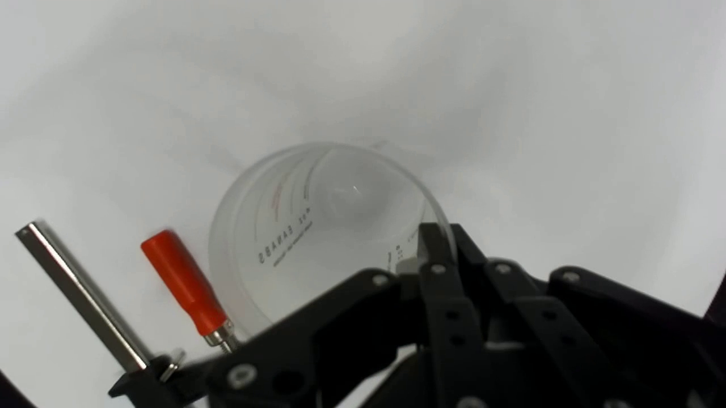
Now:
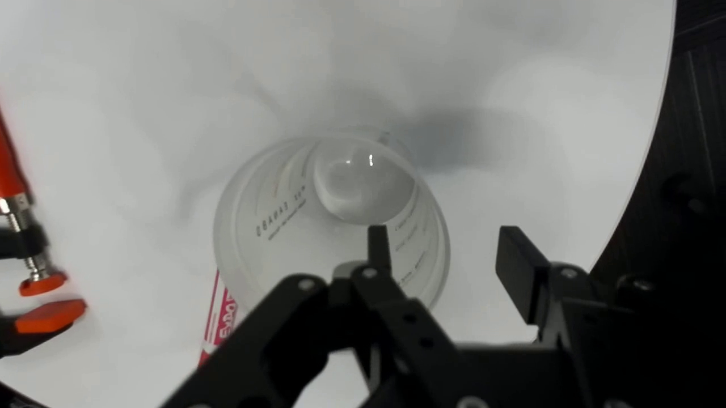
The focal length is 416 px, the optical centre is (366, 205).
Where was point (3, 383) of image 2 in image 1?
out of view
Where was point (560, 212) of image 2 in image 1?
[705, 155]
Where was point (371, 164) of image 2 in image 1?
moved
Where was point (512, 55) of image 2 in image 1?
[618, 41]
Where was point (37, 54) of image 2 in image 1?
[216, 194]
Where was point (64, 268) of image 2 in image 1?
hidden
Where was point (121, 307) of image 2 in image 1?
hidden
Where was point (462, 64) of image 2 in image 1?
[578, 65]
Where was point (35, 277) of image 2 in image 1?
hidden
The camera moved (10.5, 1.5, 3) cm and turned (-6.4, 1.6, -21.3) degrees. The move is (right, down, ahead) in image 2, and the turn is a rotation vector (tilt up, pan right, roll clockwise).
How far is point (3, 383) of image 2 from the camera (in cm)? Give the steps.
Match in image 1: out of view, so can't triangulate
Depth ≈ 36.4 cm
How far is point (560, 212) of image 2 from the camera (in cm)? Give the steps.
Match in image 1: (705, 155)
Lens distortion: small
Without the rotation = (705, 155) rotated by (6.4, -1.6, 21.3) degrees = (691, 233)
Shift in x = 691 − 560 = 131 px
Pixels from centre = 691 − 366 = 325 px
Depth = (focal length × move right − pixels from centre × move ahead) / shift = (416 × 10.5 − 325 × 3) / 131 = (4368 − 975) / 131 = 3393 / 131 = 25.9 cm
